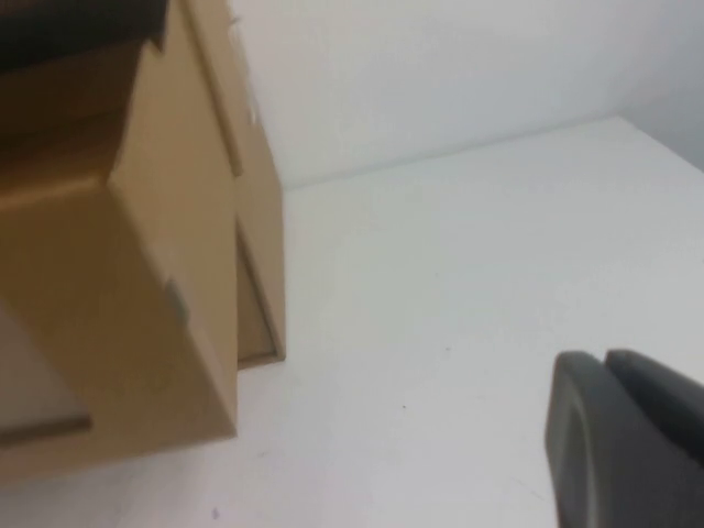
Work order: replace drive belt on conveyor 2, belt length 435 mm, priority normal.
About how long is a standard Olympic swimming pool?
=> A standard Olympic swimming pool is 50 metres long.
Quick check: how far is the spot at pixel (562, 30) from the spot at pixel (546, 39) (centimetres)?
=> 1.7 centimetres.
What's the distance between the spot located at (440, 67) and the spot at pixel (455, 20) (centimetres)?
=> 4.5 centimetres.
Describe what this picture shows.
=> A brown, open-fronted box-like structure stands on the left of a mostly bare white surface, with a pale upright surface behind it and a dark gripper part at the lower right.
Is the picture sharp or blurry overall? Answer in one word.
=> Blurry
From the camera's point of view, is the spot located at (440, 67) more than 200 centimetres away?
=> No.
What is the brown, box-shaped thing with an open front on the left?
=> A cabinet or shelf-like box
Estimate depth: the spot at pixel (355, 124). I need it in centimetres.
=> 66.9 centimetres.
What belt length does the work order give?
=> The work order gives a belt length of 435 mm.
